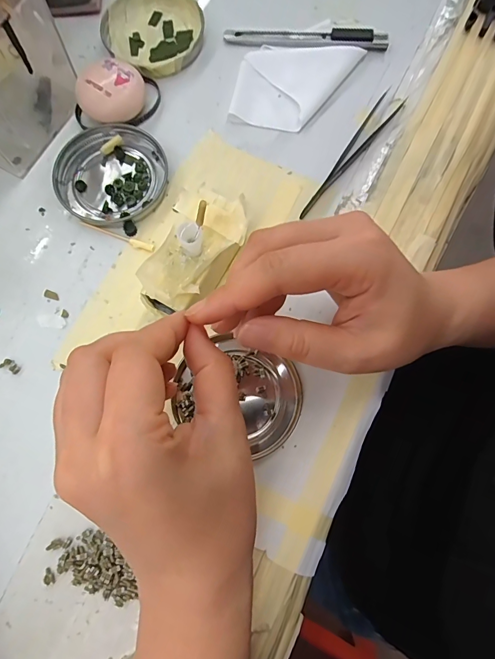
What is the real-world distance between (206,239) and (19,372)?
0.15 metres

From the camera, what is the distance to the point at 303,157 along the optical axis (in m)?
0.29

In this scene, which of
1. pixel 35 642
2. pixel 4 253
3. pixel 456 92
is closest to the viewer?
pixel 35 642

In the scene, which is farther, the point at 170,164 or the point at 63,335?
the point at 170,164

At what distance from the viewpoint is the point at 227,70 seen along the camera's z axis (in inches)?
12.24

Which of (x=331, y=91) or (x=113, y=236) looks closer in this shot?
(x=113, y=236)

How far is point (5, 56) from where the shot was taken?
0.782ft

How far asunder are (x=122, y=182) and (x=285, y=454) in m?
0.22

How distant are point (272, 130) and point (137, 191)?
111 mm

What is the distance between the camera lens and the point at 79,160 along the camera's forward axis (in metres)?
0.29

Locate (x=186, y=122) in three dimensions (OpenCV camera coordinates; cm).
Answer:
(-4.7, -15.4, 29.9)

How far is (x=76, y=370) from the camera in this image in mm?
137

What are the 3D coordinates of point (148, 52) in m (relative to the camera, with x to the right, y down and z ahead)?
(-0.079, -0.217, 0.320)

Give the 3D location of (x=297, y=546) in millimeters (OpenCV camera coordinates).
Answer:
(29, 130, 208)

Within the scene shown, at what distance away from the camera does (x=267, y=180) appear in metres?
0.28

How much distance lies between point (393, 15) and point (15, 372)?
39.7cm

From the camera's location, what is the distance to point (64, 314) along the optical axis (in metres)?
0.25

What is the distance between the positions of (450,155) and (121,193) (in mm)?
237

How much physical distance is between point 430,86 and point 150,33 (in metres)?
0.22

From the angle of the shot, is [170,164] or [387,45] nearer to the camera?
[170,164]

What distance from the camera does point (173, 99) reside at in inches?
12.11

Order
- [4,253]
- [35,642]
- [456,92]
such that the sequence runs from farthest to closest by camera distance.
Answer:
[456,92]
[4,253]
[35,642]

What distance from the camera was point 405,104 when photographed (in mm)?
301
